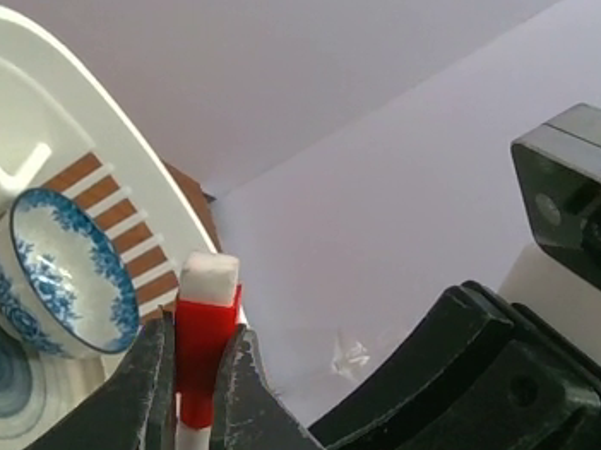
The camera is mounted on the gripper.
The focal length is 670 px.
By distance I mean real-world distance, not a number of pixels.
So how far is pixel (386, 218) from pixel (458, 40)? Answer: 11 inches.
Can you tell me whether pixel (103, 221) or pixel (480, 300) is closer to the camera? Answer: Pixel (480, 300).
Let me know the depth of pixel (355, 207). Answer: 39 inches.
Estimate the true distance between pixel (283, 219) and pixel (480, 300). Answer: 33 inches.
